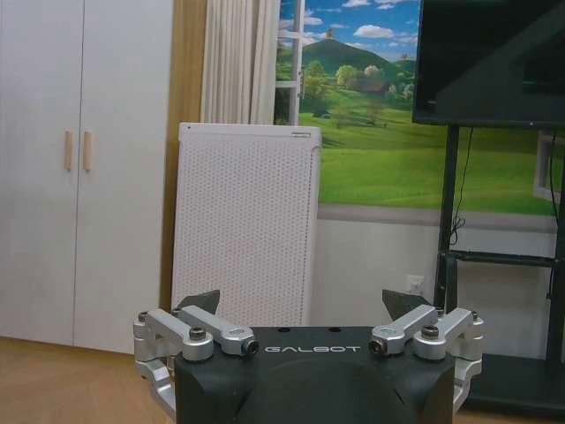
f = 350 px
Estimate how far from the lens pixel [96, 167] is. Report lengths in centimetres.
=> 148.7 cm
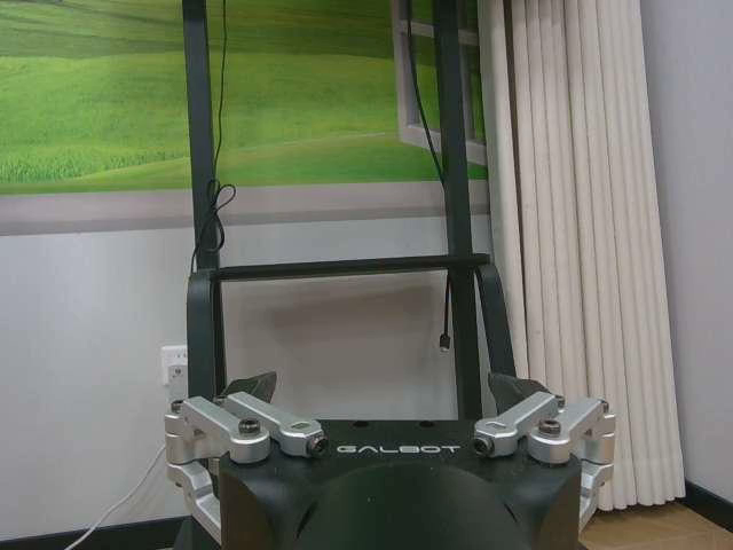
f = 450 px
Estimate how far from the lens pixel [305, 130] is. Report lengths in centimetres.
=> 100.9 cm
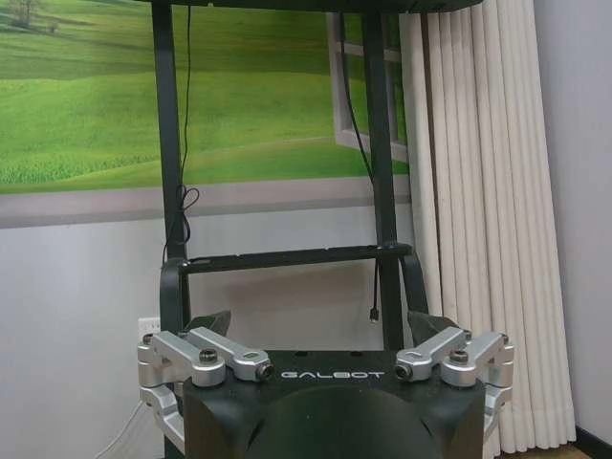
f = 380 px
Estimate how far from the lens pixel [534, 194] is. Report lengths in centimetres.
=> 97.9 cm
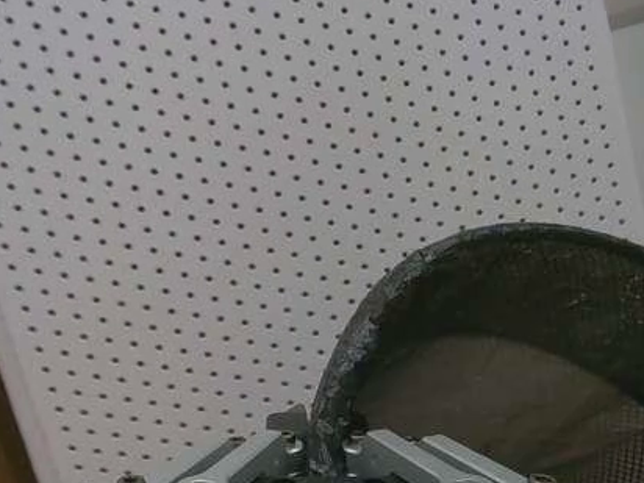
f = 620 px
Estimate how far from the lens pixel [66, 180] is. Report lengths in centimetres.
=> 43.8 cm
